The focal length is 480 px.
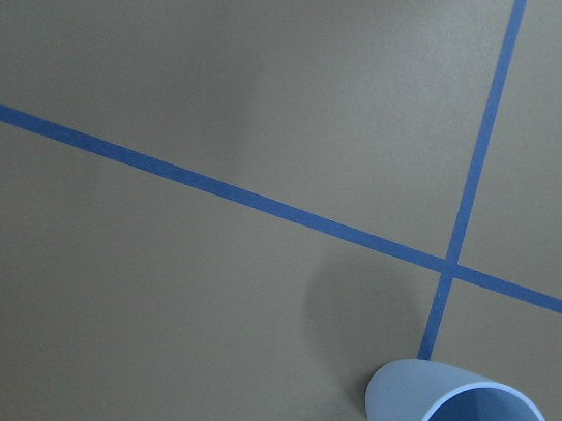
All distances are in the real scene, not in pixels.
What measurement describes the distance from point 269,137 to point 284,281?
99 millimetres

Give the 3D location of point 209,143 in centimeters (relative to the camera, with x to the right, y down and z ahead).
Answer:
(-4.8, -4.5, 32.5)

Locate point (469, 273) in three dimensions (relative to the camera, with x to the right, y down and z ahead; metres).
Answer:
(0.138, 0.046, 0.347)

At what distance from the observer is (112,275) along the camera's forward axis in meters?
0.309

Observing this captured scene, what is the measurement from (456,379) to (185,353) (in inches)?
6.57

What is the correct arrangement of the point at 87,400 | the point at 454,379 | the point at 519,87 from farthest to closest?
the point at 519,87 → the point at 87,400 → the point at 454,379

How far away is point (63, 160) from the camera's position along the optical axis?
31.0cm

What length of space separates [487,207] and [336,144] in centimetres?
12.3

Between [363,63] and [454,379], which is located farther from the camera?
[363,63]

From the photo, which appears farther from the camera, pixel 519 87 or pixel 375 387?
pixel 519 87

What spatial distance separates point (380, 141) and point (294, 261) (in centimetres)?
10.6

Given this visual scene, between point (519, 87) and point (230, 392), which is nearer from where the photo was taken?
point (230, 392)

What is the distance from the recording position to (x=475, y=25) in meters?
0.361

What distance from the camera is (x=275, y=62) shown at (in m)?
0.335

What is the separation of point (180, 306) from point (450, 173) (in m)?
0.213

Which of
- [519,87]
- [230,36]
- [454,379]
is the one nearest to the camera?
[454,379]

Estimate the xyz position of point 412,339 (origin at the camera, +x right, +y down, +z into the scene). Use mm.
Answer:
(93, 92, 338)

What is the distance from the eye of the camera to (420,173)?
34.6 cm

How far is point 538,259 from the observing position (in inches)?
14.04

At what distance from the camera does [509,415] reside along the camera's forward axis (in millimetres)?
262

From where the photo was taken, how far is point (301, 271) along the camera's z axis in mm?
328

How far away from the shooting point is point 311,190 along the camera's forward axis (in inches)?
13.12

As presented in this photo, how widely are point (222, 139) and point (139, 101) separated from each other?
0.058 meters
